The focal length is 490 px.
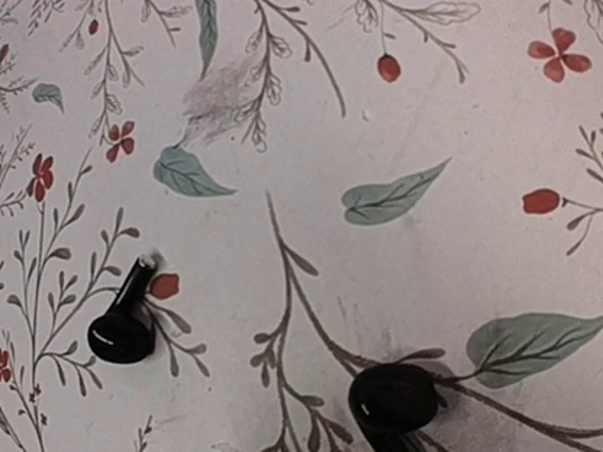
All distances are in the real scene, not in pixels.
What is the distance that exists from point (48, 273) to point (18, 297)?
0.02 m

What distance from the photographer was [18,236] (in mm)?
175

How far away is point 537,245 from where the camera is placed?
9.5 centimetres

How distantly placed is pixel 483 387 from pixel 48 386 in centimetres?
14.2

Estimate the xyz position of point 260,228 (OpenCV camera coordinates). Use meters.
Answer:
(-0.010, 0.001, 0.125)

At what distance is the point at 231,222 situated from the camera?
0.425 feet

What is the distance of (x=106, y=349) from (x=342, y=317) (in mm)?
68

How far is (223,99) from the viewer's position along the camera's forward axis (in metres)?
0.14

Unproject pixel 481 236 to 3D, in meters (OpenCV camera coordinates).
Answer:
(0.039, 0.002, 0.101)

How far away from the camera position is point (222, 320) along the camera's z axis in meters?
0.12

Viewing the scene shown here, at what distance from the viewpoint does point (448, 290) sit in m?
0.10

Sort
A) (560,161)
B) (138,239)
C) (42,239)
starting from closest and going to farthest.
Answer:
(560,161), (138,239), (42,239)

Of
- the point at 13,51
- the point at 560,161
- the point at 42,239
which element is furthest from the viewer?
the point at 13,51

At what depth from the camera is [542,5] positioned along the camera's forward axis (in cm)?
10.3

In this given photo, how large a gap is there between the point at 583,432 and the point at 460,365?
1.21 inches

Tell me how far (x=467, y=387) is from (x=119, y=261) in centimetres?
10.6

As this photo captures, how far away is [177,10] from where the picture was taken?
15.7 centimetres

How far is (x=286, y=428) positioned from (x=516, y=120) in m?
0.09

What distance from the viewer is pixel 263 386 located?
0.12m

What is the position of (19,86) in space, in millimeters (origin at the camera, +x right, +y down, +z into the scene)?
(-130, -67, 198)

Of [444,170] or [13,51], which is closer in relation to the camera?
[444,170]

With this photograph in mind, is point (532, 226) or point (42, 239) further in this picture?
point (42, 239)
